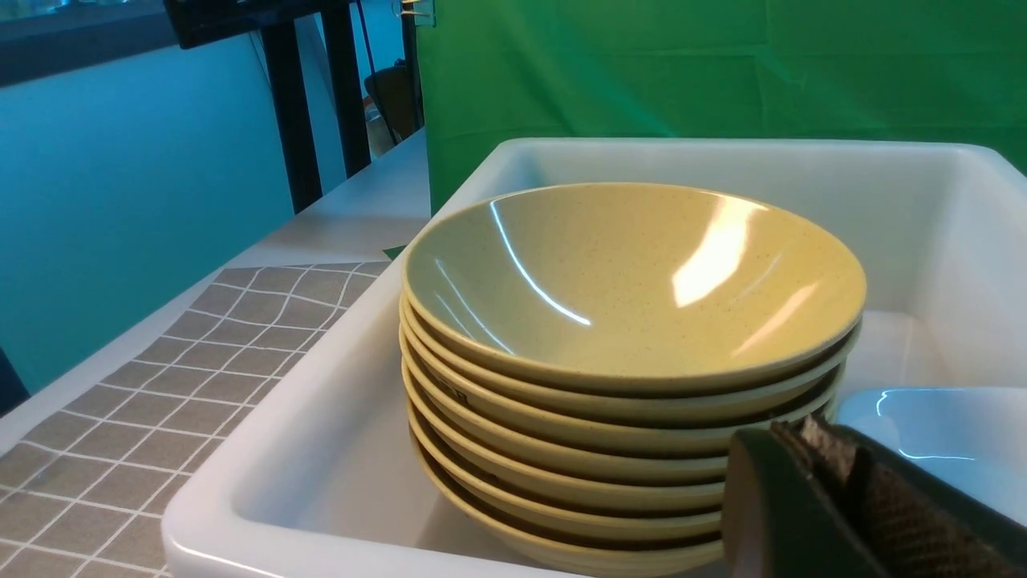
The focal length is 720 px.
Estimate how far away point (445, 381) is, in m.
0.327
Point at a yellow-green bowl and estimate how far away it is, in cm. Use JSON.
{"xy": [636, 290], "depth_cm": 44.8}
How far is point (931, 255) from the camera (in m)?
0.617
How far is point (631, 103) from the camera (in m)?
0.690
